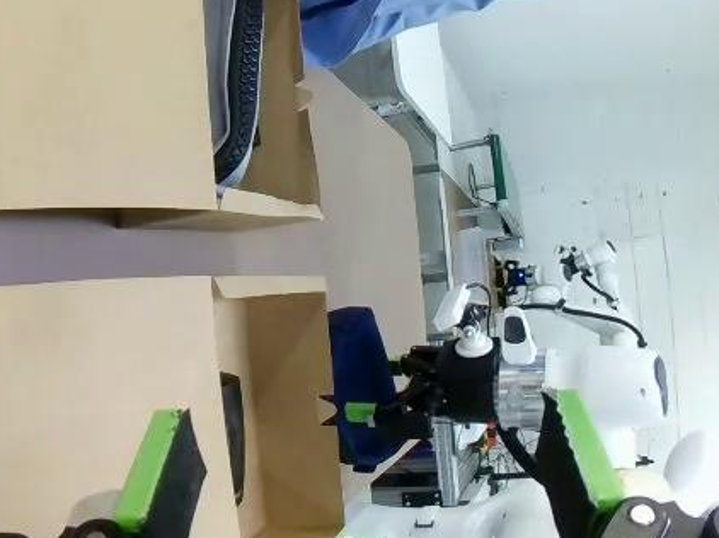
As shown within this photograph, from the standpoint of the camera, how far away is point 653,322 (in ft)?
10.255

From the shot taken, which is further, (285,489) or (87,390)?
(285,489)

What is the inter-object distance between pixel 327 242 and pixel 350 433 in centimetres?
23.8

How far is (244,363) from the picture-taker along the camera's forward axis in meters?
0.567

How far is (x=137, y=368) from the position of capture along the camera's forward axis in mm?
316

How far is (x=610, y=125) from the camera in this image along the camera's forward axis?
10.529 ft

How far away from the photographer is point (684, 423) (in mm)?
3051

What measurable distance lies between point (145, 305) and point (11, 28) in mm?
167

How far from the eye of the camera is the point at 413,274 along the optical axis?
114.4 centimetres

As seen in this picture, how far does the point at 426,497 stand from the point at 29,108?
2270 millimetres

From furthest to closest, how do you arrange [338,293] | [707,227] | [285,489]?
[707,227] → [338,293] → [285,489]

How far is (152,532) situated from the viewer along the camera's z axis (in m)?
0.102

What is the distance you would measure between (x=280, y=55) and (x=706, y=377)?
3250mm

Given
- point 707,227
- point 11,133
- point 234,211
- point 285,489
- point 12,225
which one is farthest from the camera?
point 707,227

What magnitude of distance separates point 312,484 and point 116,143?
1.222 feet

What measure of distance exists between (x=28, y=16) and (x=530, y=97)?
3381mm

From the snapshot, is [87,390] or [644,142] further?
[644,142]

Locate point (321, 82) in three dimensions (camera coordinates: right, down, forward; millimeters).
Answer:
(-52, -252, 808)

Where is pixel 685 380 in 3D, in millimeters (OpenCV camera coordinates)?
(1795, 628, 3051)

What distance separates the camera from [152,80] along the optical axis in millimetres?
340

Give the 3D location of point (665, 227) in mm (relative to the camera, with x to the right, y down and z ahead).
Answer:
(1682, -219, 3115)

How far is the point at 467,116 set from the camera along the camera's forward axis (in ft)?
7.593
